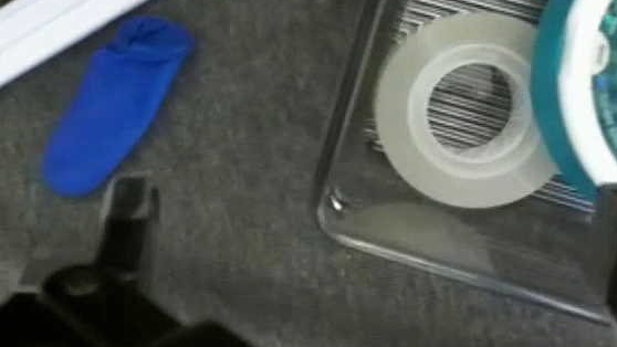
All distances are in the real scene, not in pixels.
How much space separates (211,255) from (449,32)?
0.103 m

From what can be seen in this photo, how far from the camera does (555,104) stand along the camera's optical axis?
0.214 m

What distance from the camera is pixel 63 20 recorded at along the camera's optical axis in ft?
0.800

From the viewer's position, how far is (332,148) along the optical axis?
0.256 m

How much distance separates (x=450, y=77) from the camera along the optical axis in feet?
0.818

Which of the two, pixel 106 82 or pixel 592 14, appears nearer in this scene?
pixel 592 14

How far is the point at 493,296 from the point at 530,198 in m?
0.033

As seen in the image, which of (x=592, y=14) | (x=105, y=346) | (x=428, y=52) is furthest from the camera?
(x=428, y=52)

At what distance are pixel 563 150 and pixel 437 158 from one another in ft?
0.124

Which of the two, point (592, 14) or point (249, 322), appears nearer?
point (592, 14)

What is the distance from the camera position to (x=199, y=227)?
0.264 m

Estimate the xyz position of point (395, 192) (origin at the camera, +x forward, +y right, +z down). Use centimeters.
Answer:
(25.8, 2.7, 0.6)

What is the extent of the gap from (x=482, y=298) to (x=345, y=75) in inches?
3.22

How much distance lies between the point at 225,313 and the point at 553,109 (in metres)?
0.121

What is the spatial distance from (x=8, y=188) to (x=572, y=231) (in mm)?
180

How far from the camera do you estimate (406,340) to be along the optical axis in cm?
26.7

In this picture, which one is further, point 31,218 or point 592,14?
point 31,218

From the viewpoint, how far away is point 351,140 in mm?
256

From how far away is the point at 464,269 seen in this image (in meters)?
0.261

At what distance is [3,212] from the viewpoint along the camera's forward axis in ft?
0.870

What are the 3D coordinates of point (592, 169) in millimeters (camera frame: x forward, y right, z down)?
(211, 70, -1)

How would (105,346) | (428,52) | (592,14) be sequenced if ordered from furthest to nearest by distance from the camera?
(428,52) → (592,14) → (105,346)

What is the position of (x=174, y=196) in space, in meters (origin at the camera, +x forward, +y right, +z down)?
(0.262, -0.044, 0.007)
